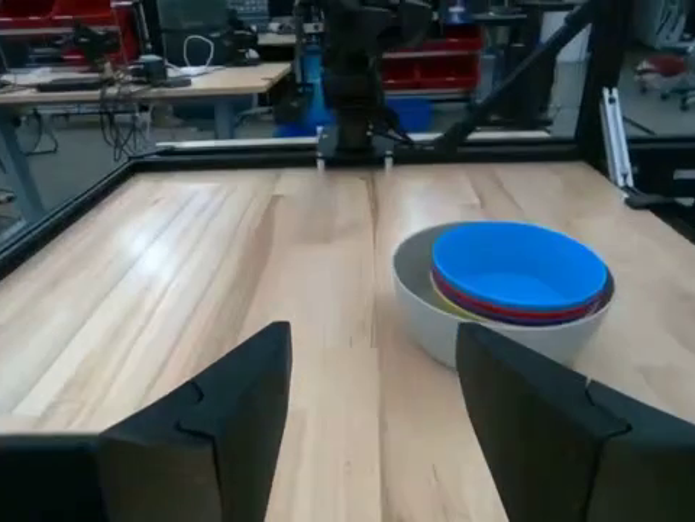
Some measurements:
| the blue bowl at (519, 264) lateral position vs fingertips | 141mm to the right |
| the blue bowl at (519, 264) along-axis offset from fingertips | 266mm |
